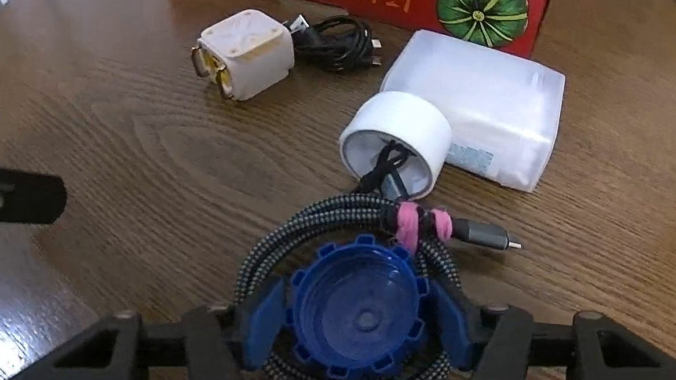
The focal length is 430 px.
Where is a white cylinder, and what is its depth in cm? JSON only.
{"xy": [406, 119], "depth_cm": 17.6}
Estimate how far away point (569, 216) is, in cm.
19.8
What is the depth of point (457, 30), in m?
0.266
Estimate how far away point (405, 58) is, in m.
0.203
